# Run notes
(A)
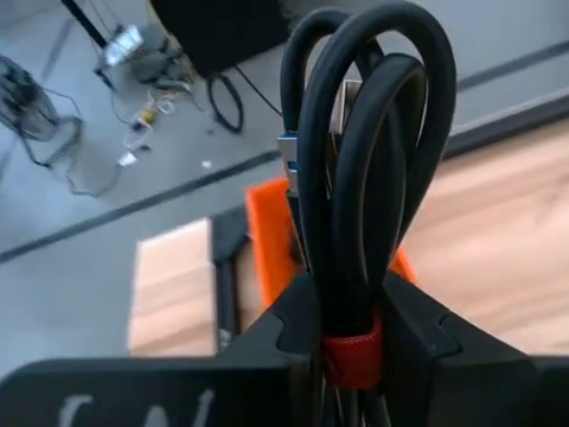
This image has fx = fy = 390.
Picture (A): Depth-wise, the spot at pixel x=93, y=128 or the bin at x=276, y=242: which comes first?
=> the bin at x=276, y=242
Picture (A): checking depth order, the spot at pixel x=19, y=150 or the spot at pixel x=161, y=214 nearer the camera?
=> the spot at pixel x=161, y=214
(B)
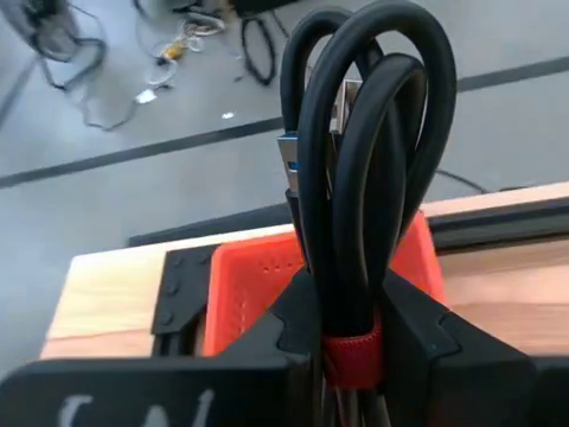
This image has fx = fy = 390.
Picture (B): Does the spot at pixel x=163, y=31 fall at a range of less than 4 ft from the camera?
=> no
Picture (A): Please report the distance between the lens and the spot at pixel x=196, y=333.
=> 1.3 ft
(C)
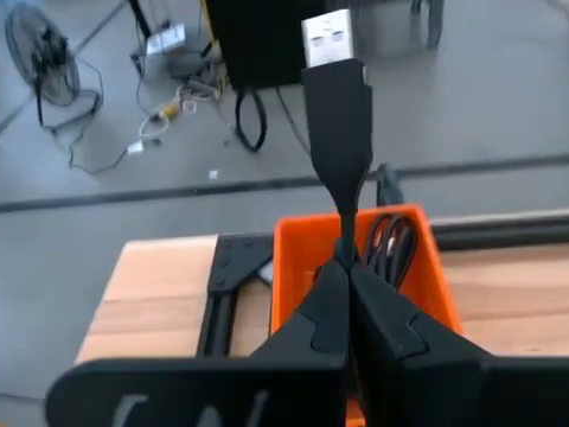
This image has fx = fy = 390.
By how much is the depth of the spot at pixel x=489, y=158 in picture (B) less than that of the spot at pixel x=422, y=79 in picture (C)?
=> 3.1 ft
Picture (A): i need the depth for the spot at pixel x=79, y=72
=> 10.3 ft
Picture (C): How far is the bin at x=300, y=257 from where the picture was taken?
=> 1.0 ft
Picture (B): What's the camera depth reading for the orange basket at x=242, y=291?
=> 0.7 ft
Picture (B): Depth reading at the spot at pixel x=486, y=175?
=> 3.9 ft
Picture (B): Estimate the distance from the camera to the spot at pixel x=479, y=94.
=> 4.5 ft
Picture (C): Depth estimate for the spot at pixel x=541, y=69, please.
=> 6.7 ft
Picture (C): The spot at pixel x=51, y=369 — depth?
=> 4.4 ft
